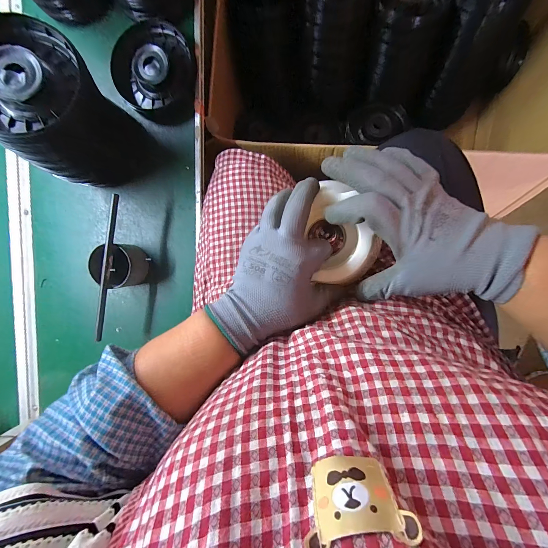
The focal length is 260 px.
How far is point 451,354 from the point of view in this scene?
0.22 meters

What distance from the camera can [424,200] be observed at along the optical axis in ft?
0.71

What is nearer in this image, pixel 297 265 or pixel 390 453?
pixel 390 453

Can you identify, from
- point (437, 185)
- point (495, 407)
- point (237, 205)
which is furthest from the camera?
point (237, 205)

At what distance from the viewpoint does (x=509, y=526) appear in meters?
0.12

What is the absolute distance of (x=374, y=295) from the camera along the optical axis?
0.856 ft

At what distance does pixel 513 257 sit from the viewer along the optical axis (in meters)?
0.19

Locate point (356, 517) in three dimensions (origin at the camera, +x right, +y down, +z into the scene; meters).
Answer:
(0.034, 0.102, 0.110)

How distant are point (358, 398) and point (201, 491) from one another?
0.10 metres

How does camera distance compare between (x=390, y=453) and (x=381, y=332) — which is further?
(x=381, y=332)

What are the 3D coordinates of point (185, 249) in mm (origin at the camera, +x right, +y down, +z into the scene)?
(-157, -44, 470)

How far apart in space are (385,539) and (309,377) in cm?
9.4

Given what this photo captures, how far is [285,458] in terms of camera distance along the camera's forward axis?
0.475 ft

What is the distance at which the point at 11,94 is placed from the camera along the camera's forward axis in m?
0.30

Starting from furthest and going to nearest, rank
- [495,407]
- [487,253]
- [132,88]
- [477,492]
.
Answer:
[132,88]
[487,253]
[495,407]
[477,492]

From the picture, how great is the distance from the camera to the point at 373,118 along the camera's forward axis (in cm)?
62.6

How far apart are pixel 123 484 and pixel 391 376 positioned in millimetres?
214

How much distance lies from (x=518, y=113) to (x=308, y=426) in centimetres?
85.6

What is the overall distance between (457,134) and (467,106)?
0.238 ft

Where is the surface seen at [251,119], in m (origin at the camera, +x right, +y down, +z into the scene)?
(-0.057, -0.391, 0.665)

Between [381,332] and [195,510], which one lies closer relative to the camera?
[195,510]

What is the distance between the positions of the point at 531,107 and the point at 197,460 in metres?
0.89

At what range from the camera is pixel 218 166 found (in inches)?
16.72
